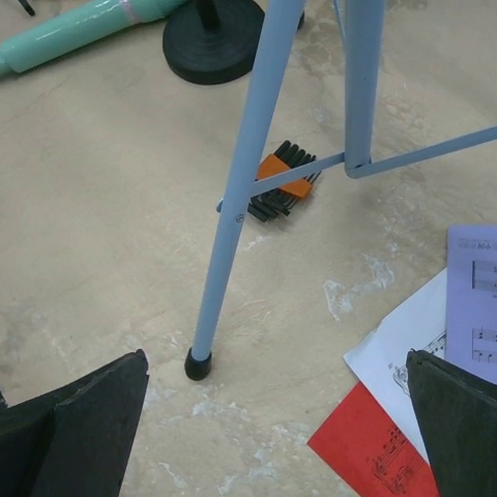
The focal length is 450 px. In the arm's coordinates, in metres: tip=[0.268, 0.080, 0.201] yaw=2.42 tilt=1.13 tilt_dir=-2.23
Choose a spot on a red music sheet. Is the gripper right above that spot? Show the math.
Red music sheet: at (358, 442)
Spot straight below the gripper: (312, 406)
Gap right in the picture ≈ 0.031 m
Gap up in the picture ≈ -0.025 m
Picture right, in the arm's axes = (cos(yaw), sin(yaw)) = (cos(2.42), sin(2.42)) = (-0.751, 0.661)
Picture up, in the arm's axes = (-sin(yaw), cos(yaw)) = (-0.661, -0.751)
Move = gap right × picture right + gap up × picture up = 0.031 × (-0.751, 0.661) + (-0.025) × (-0.661, -0.751) = (-0.007, 0.039) m
Goal = tip + move = (0.268, 0.080) + (-0.007, 0.039) = (0.261, 0.119) m
Length of the move = √((-0.007)² + 0.039²) = 0.040 m
Lined up (within 0.02 m)? 0.040 ≥ 0.02, so no
